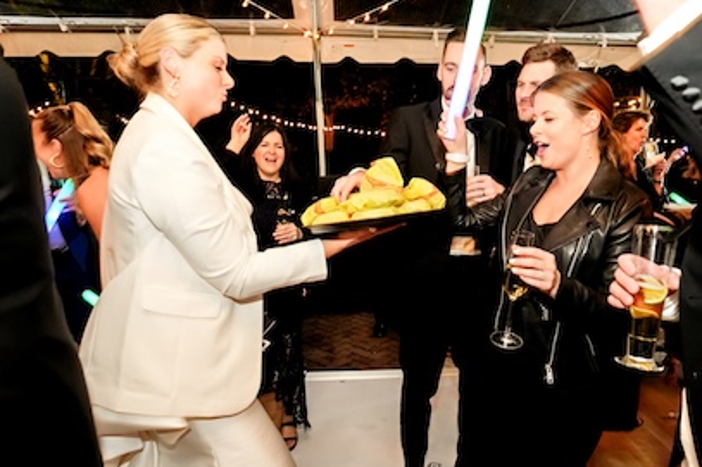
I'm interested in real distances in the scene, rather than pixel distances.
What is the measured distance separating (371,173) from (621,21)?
346 cm

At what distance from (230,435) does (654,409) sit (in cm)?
315

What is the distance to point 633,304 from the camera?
1286 millimetres

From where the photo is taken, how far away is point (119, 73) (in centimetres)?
189

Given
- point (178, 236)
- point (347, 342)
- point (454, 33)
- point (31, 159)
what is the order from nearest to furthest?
point (31, 159) < point (178, 236) < point (454, 33) < point (347, 342)

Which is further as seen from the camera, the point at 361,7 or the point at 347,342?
the point at 347,342

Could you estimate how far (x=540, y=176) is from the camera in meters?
2.13

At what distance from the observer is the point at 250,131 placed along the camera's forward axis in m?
3.92

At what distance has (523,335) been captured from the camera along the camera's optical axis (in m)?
1.81

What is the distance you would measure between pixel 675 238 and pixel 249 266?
1206 millimetres

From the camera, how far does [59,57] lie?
204 inches

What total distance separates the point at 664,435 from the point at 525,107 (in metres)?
2.28

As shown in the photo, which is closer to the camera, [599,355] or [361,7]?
[599,355]

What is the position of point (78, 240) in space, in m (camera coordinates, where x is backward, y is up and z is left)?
(-2.86, -0.04, 1.41)

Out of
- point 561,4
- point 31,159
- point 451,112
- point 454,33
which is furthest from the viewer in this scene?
point 561,4

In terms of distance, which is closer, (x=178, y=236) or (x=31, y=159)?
(x=31, y=159)

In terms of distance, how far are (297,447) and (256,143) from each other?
2072mm

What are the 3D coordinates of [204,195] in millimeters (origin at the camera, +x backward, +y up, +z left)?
(-1583, 110, 425)

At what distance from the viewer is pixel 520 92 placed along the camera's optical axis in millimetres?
2754

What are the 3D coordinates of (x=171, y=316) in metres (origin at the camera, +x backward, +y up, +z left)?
(-1.65, -0.25, 0.54)

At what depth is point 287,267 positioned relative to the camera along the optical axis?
173cm

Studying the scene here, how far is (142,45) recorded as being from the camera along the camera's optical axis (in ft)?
5.81

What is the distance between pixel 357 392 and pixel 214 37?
9.27 ft
